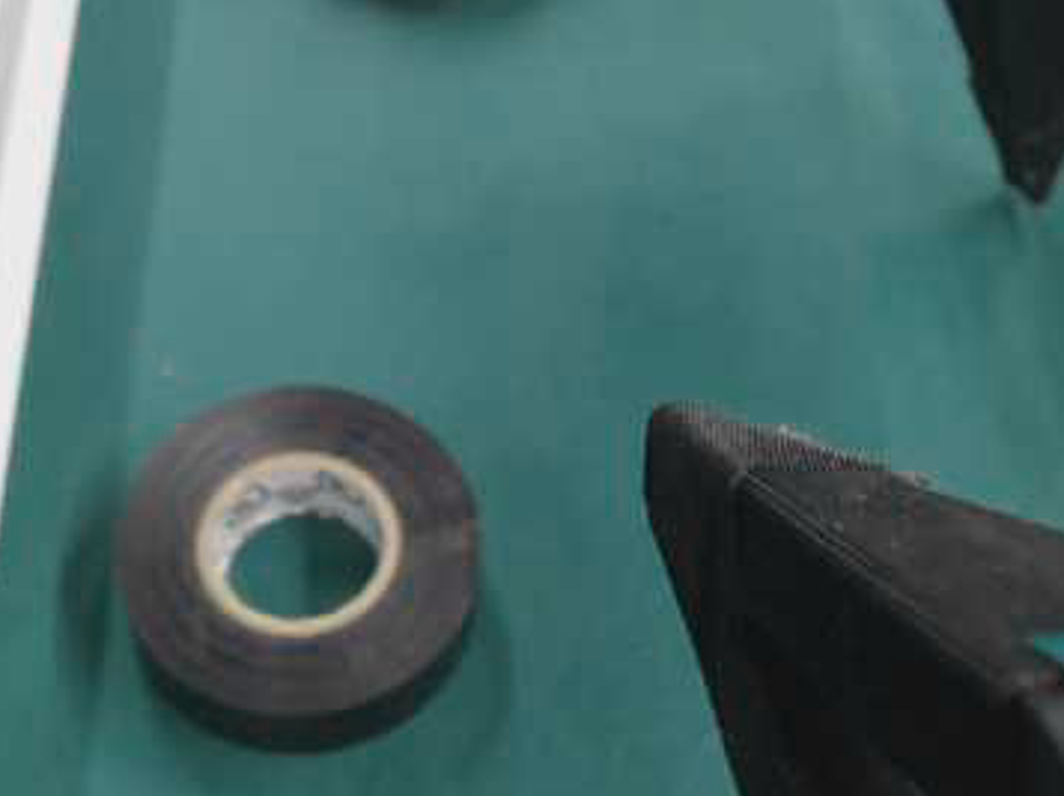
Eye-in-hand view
Prompt: Any idea how wide the black tape seen at 269,681 is?
Response: 2.5 inches.

Prompt: Compute the depth of the black tape seen at 269,681 in camera coordinates.
Response: 13.1 inches.

